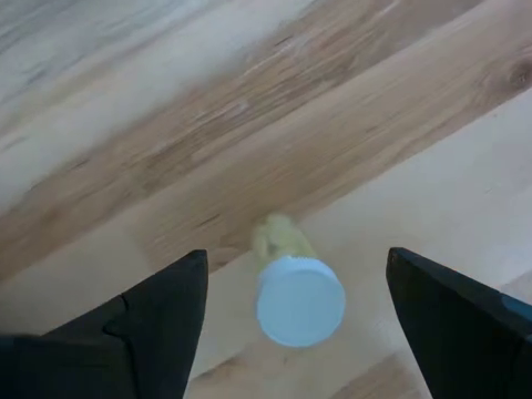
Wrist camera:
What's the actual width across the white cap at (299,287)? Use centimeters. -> Something like 2.6 cm.
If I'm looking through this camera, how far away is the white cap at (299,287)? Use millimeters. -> Close to 104 mm.
